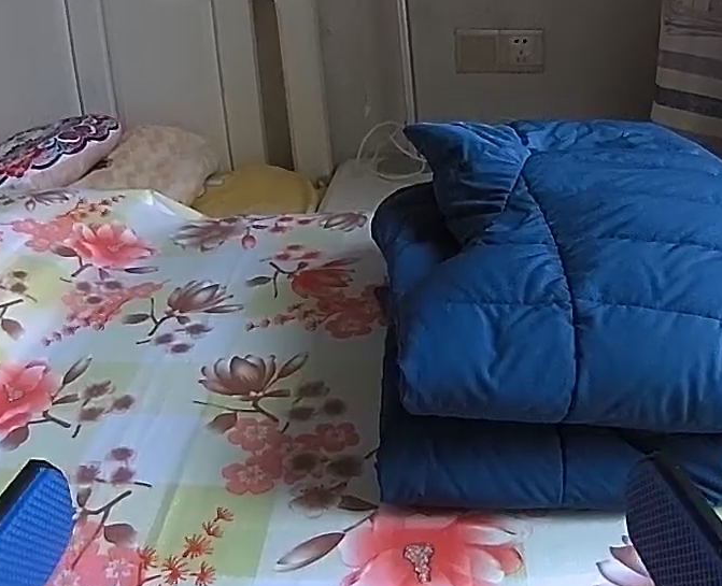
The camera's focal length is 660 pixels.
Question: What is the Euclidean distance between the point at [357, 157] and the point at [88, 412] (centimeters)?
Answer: Best guess: 101.9 centimeters.

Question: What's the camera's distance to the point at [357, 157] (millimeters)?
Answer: Close to 1330 millimeters.

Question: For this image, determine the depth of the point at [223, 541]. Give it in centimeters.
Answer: 29.1 centimeters from the camera.

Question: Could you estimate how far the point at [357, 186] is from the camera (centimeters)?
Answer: Estimated at 119.6 centimeters.

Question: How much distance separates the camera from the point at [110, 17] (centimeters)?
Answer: 122.1 centimeters or so.

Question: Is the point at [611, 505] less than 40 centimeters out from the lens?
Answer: yep

